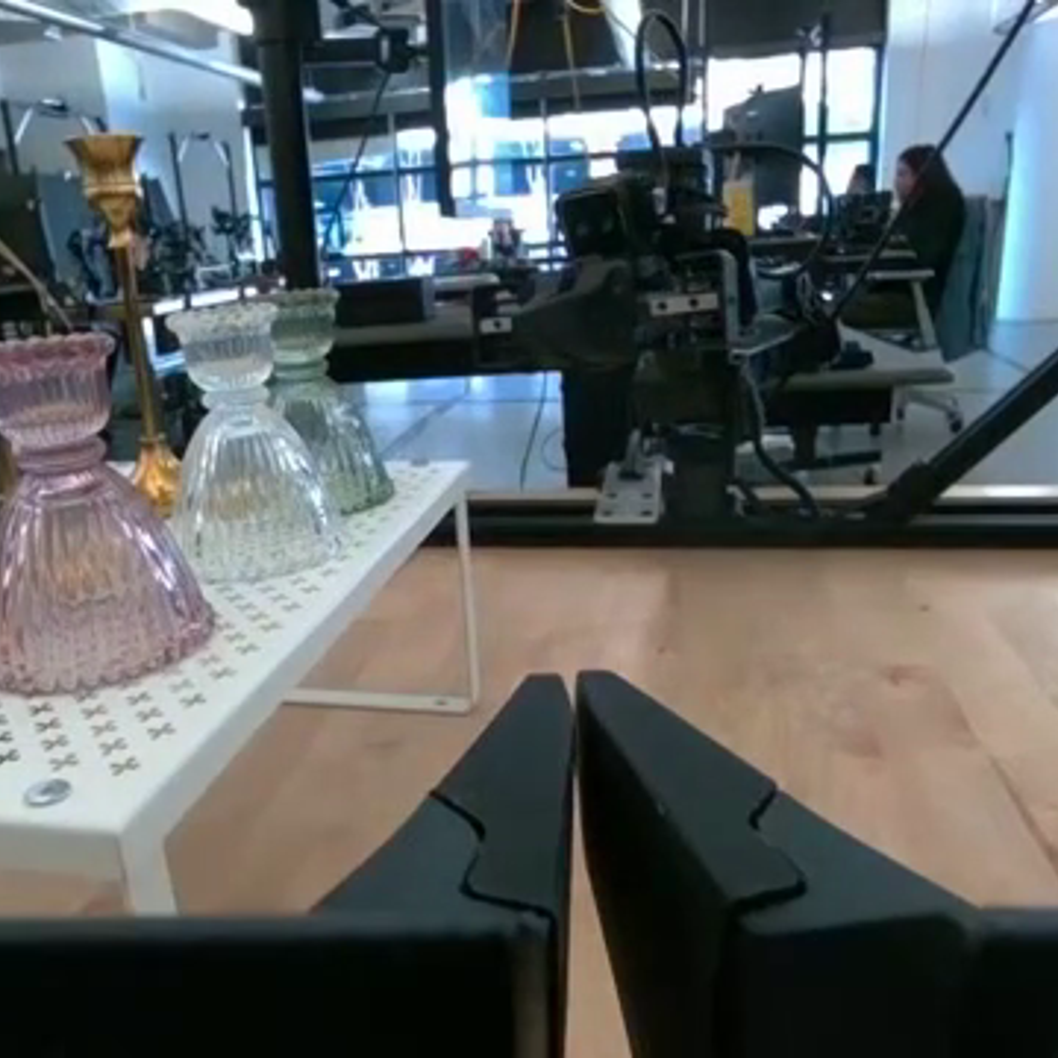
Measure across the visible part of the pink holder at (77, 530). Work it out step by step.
Actual span ≈ 9.6 cm
Opposite edges: (86, 333), (96, 688)
Apparent span = √((96 - 86)² + (688 - 333)²) = 355 px
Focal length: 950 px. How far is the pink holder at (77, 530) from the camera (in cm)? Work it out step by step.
Depth = focal length · actual span / apparent span = 950 · 9.6 / 355 = 25.7 cm
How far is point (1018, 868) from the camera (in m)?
0.368
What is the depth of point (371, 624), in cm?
63.9
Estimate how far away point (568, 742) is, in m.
0.086
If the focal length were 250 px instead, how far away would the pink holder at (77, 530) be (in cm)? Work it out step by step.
Depth = focal length · actual span / apparent span = 250 · 9.6 / 355 = 6.8 cm
